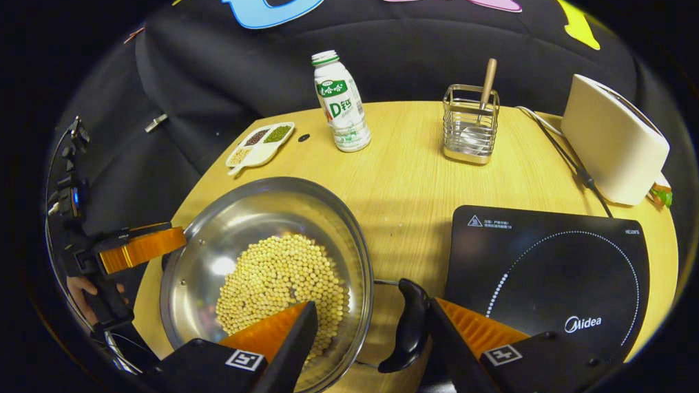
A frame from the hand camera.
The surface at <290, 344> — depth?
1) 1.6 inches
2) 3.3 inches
2)
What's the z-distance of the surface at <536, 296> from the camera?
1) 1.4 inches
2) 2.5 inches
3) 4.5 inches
3)
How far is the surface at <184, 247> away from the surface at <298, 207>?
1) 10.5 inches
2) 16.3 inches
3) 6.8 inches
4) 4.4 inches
3)
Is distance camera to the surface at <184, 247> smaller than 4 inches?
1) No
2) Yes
1)
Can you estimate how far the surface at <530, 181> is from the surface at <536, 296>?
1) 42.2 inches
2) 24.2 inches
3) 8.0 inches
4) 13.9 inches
3)
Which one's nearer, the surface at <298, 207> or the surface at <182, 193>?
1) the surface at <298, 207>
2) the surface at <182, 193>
1)
